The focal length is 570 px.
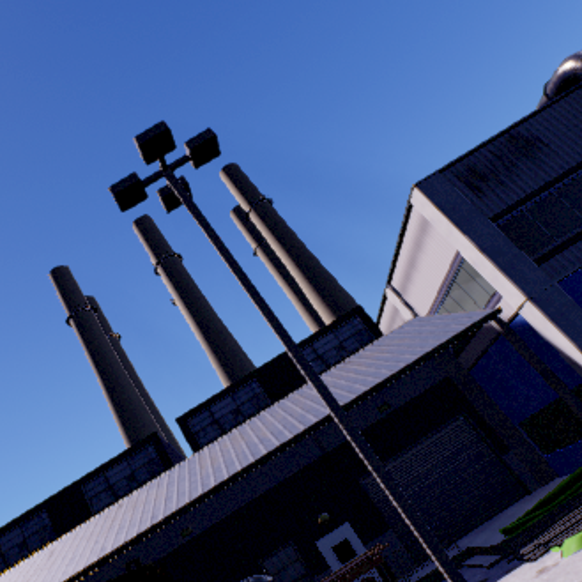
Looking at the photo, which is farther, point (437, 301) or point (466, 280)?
point (437, 301)

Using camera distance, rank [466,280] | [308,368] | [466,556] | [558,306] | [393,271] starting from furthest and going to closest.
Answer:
1. [393,271]
2. [466,280]
3. [466,556]
4. [558,306]
5. [308,368]

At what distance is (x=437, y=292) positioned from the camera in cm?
2381

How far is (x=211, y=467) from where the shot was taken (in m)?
20.0

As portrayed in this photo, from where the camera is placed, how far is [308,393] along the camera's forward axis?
23.1m

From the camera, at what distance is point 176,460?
92.4 feet

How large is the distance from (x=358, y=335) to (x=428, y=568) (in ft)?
37.7

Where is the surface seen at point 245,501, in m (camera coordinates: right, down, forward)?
(-2.08, 8.51, 23.14)

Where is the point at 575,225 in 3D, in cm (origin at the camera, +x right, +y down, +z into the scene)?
(852, -206, 1968)

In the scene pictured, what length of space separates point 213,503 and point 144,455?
5.57m

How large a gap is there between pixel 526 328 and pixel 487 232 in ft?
10.8

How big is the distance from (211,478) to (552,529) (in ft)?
31.0

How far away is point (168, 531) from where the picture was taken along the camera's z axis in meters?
22.7

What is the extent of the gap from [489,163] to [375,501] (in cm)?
1326

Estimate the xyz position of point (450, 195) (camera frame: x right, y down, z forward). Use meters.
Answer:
(4.94, -3.15, 19.90)

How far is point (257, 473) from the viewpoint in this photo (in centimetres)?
2359

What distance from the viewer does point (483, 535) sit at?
2026 cm

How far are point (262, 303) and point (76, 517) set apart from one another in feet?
69.7

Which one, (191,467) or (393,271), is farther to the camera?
(393,271)

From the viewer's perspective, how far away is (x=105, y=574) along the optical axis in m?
22.0

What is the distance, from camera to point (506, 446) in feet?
78.7

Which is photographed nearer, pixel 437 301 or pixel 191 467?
pixel 191 467

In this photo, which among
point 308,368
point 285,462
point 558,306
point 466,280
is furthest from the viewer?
point 285,462
